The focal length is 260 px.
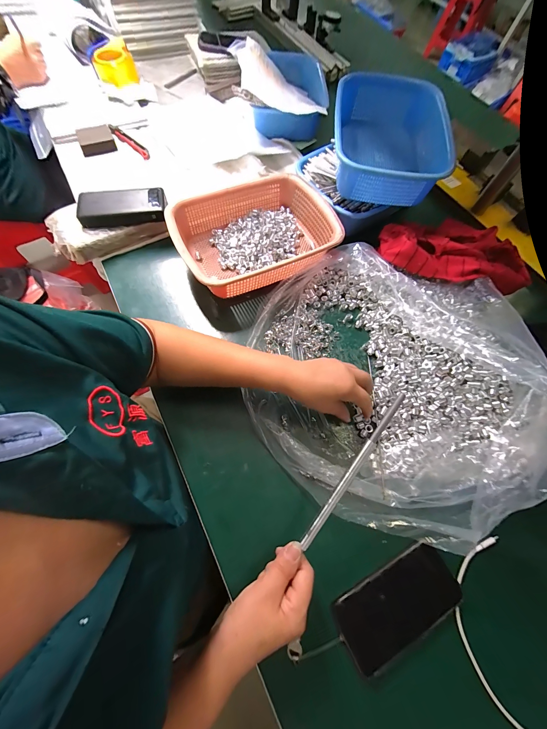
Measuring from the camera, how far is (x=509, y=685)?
1.012ft

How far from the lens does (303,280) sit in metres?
0.491

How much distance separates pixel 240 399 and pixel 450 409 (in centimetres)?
33.0

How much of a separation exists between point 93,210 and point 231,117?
526 mm

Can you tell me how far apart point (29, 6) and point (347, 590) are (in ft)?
5.510

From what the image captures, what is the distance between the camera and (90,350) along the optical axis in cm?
24.1

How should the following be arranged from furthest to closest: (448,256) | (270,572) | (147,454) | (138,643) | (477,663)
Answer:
(448,256), (477,663), (270,572), (147,454), (138,643)

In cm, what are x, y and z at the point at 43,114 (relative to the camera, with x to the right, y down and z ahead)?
(-56.1, -61.1, 62.5)

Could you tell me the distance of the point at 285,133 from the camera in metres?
0.664

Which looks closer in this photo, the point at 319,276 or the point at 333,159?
the point at 319,276

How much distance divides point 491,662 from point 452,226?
70.7 centimetres

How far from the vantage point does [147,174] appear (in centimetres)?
63.6

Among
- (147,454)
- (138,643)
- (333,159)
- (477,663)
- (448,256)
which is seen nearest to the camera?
(138,643)

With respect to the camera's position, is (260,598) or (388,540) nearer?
(260,598)

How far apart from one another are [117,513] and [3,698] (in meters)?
0.079

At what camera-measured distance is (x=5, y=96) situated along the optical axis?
0.615 metres

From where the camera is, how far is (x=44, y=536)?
151 mm

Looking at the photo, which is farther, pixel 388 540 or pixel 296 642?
pixel 388 540

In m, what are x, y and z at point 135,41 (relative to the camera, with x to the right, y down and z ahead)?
(-0.403, -0.948, 0.751)

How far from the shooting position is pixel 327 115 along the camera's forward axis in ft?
2.034

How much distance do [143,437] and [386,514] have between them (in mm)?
328

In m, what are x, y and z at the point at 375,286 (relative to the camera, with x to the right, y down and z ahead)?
(0.193, -0.147, 0.484)

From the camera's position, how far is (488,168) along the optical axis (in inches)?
24.74
